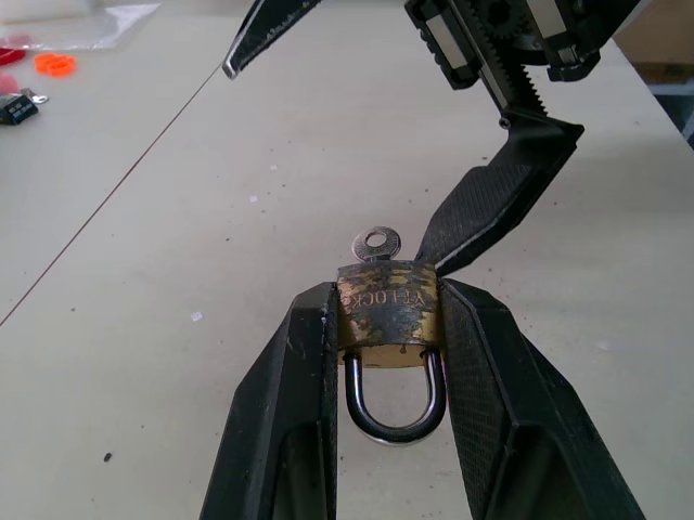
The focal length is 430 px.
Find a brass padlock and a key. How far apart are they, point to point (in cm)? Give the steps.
Brass padlock: pixel (387, 315), depth ≈ 9.1 cm
Key: pixel (376, 243), depth ≈ 11.5 cm
Gap across the image ≈ 1.6 cm
Depth gap = 11.5 − 9.1 = 2.4 cm
Distance = √(gap across the image² + depth gap²) = √(1.6² + 2.4²) = 2.9 cm
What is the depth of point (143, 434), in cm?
16.8
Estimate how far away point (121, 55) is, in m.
0.45
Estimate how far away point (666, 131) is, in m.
0.30
